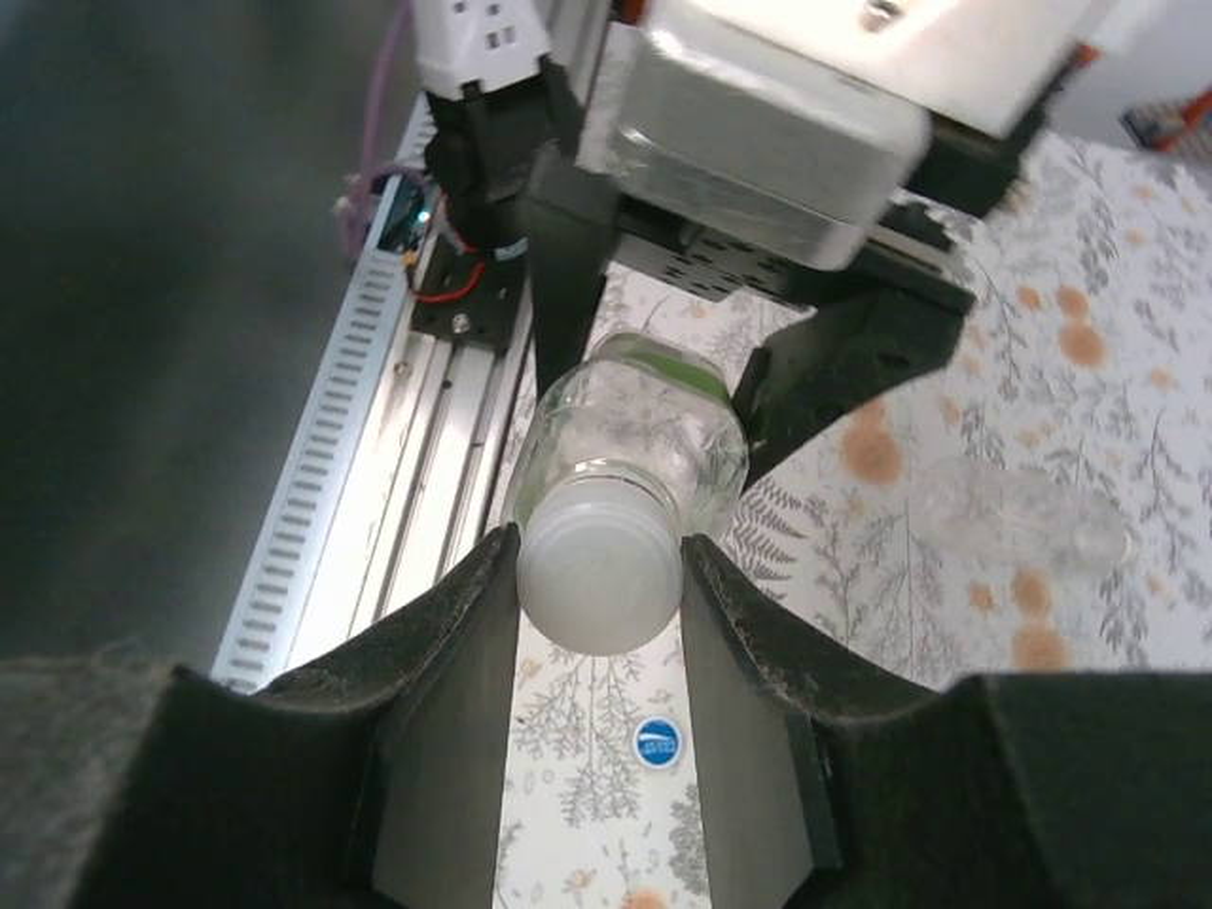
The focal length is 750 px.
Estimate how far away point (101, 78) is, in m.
0.564
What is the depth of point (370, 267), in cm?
53.4
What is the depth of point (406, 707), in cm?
6.5
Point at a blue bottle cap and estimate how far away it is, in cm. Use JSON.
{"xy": [658, 737], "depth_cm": 43.1}
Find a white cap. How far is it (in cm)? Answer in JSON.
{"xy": [599, 559], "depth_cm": 13.9}
